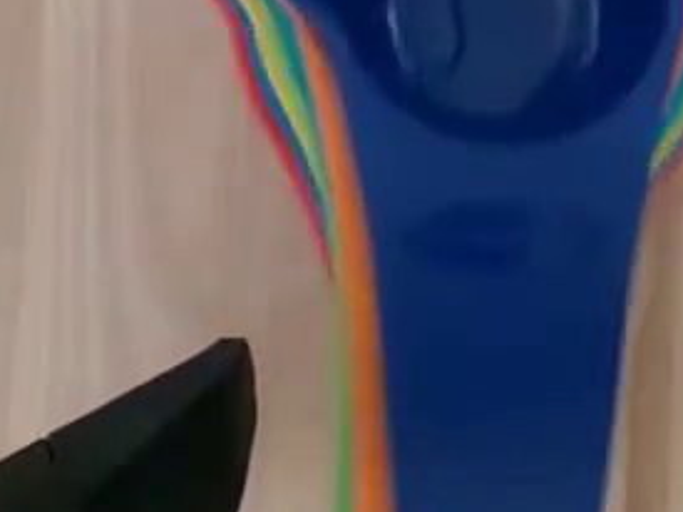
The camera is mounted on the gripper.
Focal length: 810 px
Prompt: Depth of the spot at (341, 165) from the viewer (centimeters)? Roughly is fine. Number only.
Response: 12

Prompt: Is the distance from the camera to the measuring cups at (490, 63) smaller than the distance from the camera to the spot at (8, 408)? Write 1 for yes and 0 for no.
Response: 1

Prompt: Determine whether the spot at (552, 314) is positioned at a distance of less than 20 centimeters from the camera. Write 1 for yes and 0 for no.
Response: 1

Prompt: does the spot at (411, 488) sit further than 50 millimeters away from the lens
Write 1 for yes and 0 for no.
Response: 1

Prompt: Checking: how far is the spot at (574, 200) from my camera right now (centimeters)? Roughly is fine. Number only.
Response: 11

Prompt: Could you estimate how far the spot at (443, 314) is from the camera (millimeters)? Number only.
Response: 115

